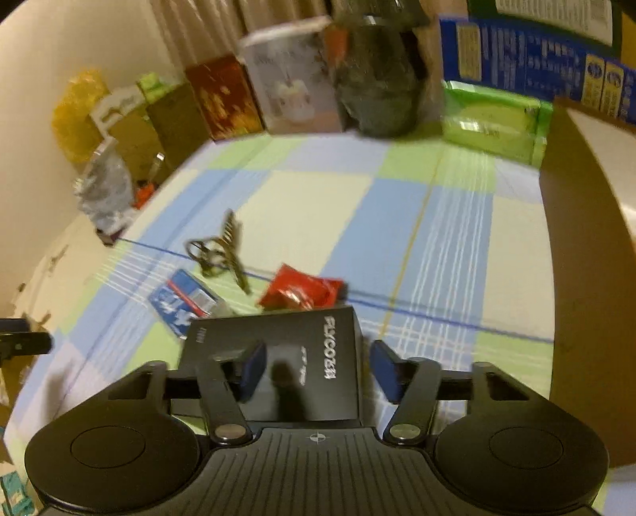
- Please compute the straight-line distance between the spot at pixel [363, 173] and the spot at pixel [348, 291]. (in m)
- 0.178 m
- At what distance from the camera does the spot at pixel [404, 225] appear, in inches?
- 11.4 in
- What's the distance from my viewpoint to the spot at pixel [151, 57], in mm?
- 1260 mm
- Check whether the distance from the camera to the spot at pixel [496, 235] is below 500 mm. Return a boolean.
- True
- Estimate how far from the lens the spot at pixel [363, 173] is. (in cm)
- 35.9 cm
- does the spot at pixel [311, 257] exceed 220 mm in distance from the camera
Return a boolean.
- True
